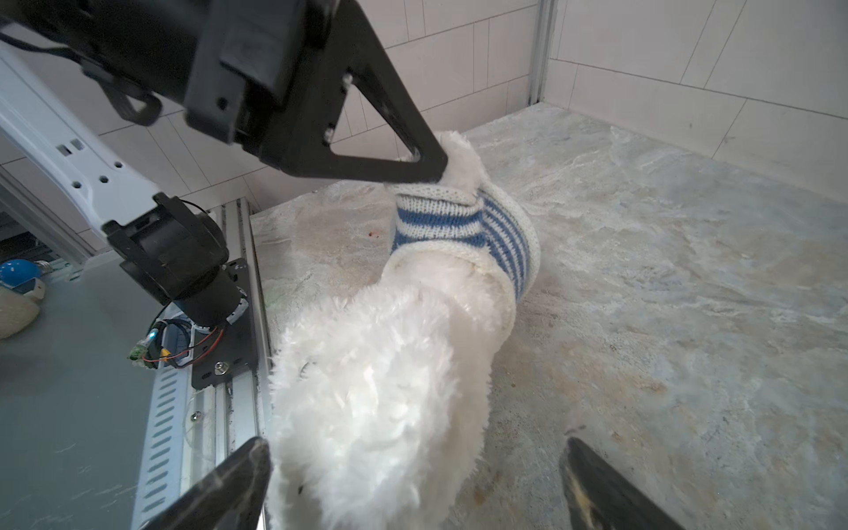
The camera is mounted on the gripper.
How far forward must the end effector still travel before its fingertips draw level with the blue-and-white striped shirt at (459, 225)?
Around 9.7 cm to go.

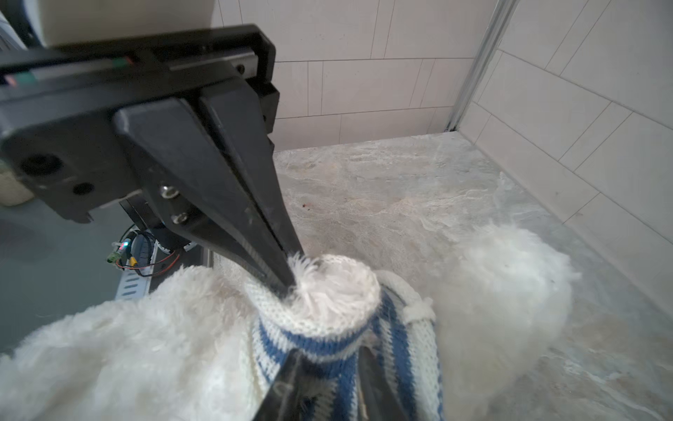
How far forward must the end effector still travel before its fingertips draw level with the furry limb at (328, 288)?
Around 0.8 cm to go.

